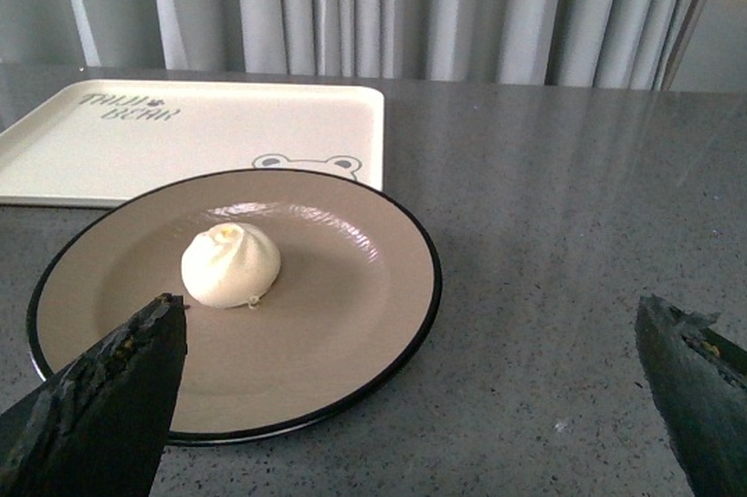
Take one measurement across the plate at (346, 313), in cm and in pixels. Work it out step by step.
Physical size ≈ 20.9 cm
Edges: (29, 338), (440, 273)
Size in the image = sqrt((440 - 29)^2 + (338 - 273)^2) = 416 px
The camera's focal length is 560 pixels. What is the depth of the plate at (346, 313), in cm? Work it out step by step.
Depth = focal length * physical size / size in the image = 560 * 20.9 / 416 = 28.1 cm
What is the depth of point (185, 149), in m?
0.529
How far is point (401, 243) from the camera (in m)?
0.335
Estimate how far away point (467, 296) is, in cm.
35.9
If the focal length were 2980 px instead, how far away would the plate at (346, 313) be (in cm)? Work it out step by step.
Depth = focal length * physical size / size in the image = 2980 * 20.9 / 416 = 149.7 cm
